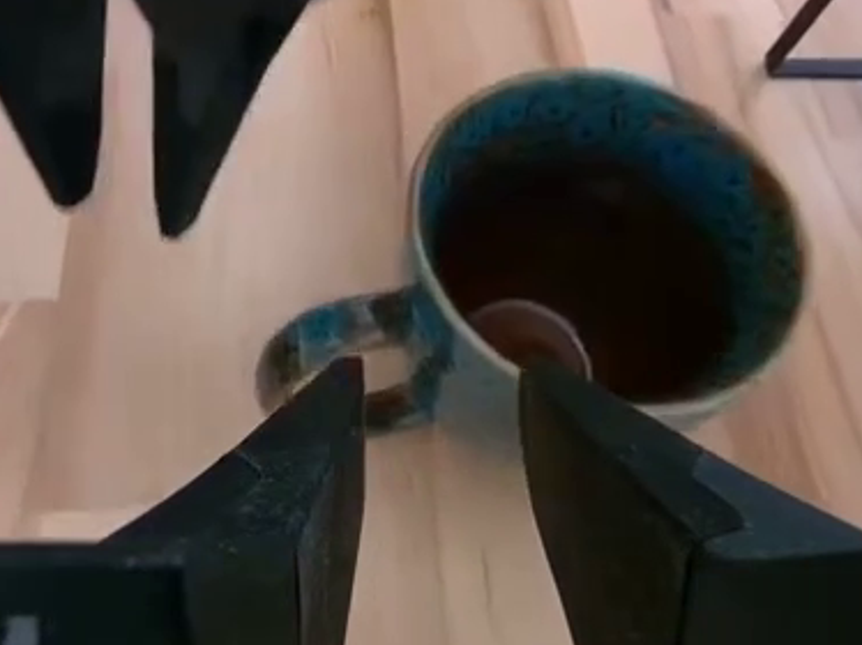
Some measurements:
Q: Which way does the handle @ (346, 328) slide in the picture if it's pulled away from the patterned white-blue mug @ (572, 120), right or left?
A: left
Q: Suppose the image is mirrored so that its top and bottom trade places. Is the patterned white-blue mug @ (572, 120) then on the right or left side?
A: right
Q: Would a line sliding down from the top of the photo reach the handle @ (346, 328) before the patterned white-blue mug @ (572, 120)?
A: no
